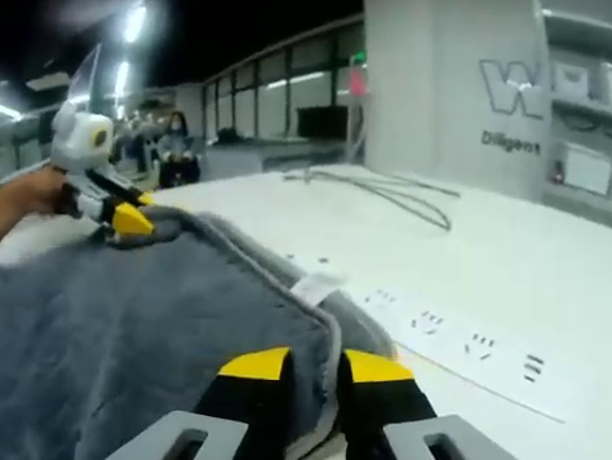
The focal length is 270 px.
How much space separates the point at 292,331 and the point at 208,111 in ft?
21.556

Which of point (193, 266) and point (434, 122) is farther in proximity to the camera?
point (434, 122)

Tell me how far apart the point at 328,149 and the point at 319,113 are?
49.79 inches

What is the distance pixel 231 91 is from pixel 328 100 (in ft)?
9.132

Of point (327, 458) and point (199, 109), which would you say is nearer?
point (327, 458)

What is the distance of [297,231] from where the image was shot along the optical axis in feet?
1.117

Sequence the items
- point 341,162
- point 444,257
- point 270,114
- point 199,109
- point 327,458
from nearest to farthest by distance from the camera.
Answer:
point 327,458, point 444,257, point 341,162, point 270,114, point 199,109

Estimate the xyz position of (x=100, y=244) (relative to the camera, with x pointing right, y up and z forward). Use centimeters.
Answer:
(-23.8, -1.8, 25.3)

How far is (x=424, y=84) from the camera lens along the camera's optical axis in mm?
1999

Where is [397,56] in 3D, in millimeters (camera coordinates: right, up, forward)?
(843, 1607, 2076)

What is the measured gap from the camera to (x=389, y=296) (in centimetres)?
20.6

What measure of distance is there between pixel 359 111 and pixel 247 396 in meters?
2.689

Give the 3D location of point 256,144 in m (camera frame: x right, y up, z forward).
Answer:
(-0.446, 0.769, 2.355)

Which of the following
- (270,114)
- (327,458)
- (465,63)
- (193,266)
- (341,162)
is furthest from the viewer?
(270,114)

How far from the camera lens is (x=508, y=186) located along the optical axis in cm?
180.4

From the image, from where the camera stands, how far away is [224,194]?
0.539 metres

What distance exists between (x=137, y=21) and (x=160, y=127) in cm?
180.2

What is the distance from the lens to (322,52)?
3544 millimetres

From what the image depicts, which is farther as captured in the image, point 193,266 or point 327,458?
point 193,266

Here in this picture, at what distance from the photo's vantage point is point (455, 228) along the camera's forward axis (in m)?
0.348

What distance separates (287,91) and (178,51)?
7.491ft

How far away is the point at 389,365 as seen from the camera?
0.091 m

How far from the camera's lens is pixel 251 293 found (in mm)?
178
